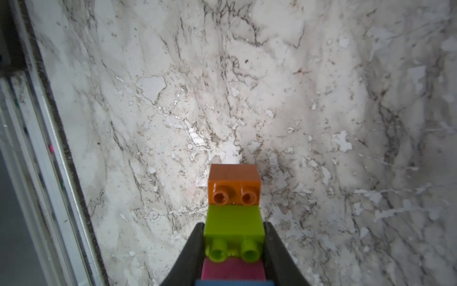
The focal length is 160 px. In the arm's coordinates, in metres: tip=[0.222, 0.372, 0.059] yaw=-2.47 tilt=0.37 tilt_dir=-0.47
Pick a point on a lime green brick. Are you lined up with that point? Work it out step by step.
Lime green brick: at (234, 232)
Going straight down, the gripper lands at: (230, 233)
Gap right in the image ≈ 0.004 m
Gap up in the image ≈ 0.010 m
Image right, in the arm's axes = (cos(yaw), sin(yaw)) = (cos(-2.47), sin(-2.47)) = (-0.783, -0.622)
Image up, in the arm's axes = (-sin(yaw), cos(yaw)) = (0.622, -0.783)
Move = gap right × image right + gap up × image up = 0.004 × (-0.783, -0.622) + 0.010 × (0.622, -0.783) = (0.003, -0.010) m
New position = tip + move = (0.222, 0.372) + (0.003, -0.010) = (0.225, 0.362) m
Distance to move = √(0.003² + (-0.010)²) = 0.010 m
Lined up (within 0.02 m)? 0.010 < 0.02, so yes
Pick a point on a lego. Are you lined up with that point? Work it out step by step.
Lego: at (234, 181)
Going straight down, the gripper lands at: (230, 233)
Gap right in the image ≈ 0.002 m
Gap up in the image ≈ 0.030 m
Image right, in the arm's axes = (cos(yaw), sin(yaw)) = (cos(-2.47), sin(-2.47)) = (-0.783, -0.622)
Image up, in the arm's axes = (-sin(yaw), cos(yaw)) = (0.622, -0.783)
Move = gap right × image right + gap up × image up = 0.002 × (-0.783, -0.622) + 0.030 × (0.622, -0.783) = (0.017, -0.025) m
New position = tip + move = (0.222, 0.372) + (0.017, -0.025) = (0.239, 0.347) m
Distance to move = √(0.017² + (-0.025)²) = 0.030 m
Lined up (within 0.02 m)? 0.030 ≥ 0.02, so no
